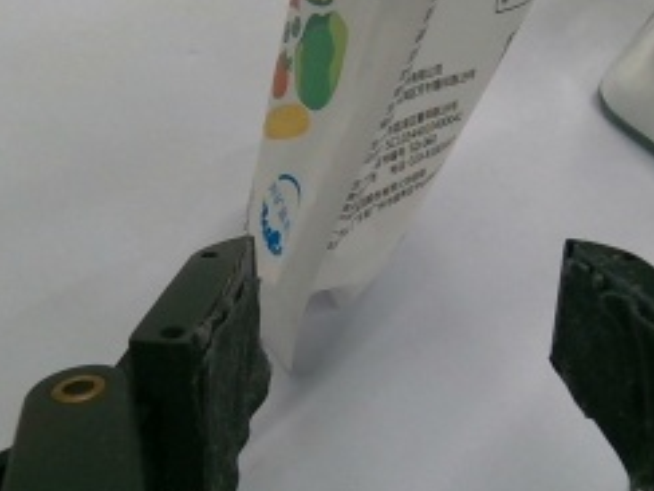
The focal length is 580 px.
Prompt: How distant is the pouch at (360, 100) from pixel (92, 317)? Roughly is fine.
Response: 10 cm

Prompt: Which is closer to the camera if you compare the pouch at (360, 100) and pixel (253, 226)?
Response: the pouch at (360, 100)

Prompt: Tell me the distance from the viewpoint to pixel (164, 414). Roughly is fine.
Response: 7 cm

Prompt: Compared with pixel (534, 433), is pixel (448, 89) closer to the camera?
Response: yes

